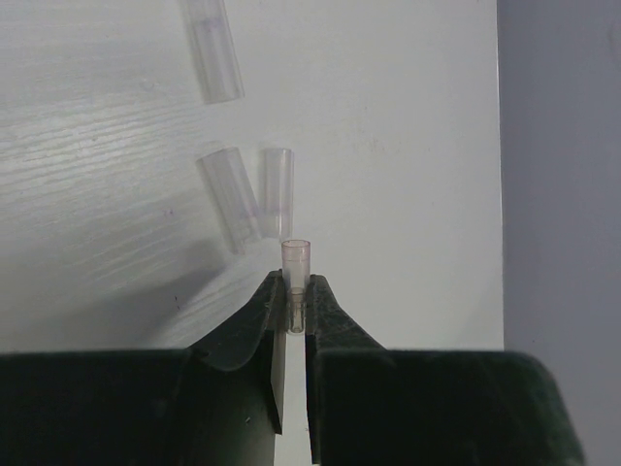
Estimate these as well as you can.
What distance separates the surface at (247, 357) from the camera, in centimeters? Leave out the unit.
7.0
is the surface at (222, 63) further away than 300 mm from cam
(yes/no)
no
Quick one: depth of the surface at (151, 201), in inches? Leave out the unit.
5.1
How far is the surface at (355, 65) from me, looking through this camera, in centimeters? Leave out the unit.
19.7
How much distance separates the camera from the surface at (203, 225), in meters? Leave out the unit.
0.145
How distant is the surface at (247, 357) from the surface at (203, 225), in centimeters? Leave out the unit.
8.6
